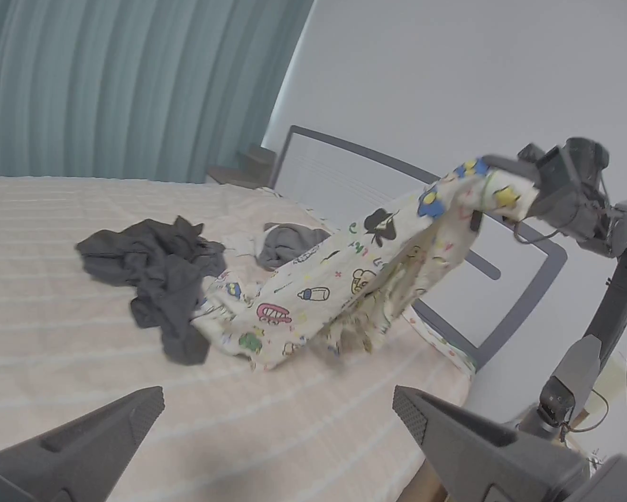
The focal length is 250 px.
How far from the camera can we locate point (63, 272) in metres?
0.38

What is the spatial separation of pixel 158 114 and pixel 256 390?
4.886 feet

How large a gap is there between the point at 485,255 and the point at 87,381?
106.6 cm

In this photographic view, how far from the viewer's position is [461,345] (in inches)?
30.83

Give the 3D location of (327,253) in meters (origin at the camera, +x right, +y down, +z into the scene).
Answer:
(0.019, 0.003, 0.318)

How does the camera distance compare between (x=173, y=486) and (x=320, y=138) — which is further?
(x=320, y=138)

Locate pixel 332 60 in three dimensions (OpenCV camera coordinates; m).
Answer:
(0.142, -1.097, 1.226)

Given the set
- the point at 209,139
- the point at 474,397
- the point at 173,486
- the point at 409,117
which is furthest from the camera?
the point at 209,139

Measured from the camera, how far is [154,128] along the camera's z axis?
115.5cm

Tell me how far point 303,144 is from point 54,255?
1.29m

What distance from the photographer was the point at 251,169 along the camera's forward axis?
1628 millimetres

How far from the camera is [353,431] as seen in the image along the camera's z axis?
369mm

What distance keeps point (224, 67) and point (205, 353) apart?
63.55 inches

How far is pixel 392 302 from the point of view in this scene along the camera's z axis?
31.4 cm

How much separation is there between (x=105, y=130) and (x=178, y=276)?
122.8 centimetres

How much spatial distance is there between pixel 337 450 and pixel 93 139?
1.65 meters

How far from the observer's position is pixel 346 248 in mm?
297

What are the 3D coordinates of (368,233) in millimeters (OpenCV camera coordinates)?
(63, -21, 282)

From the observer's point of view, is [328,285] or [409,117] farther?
[409,117]

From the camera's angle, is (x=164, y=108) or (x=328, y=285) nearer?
(x=328, y=285)

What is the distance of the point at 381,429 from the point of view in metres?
0.39

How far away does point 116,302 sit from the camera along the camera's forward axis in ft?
1.28

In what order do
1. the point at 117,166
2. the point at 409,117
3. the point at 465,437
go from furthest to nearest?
1. the point at 117,166
2. the point at 409,117
3. the point at 465,437
